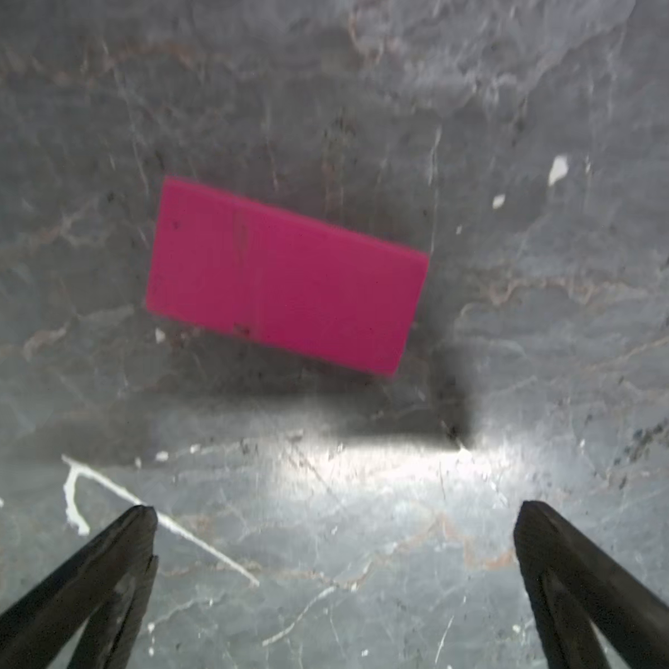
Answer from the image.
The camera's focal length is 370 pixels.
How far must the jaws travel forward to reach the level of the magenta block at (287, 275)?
2.3 cm more.

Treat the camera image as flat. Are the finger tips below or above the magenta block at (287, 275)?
In the camera image, the finger tips are below the magenta block at (287, 275).

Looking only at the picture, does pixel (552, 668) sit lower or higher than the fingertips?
Pixel (552, 668) is lower in the picture.

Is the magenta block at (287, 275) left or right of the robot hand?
left

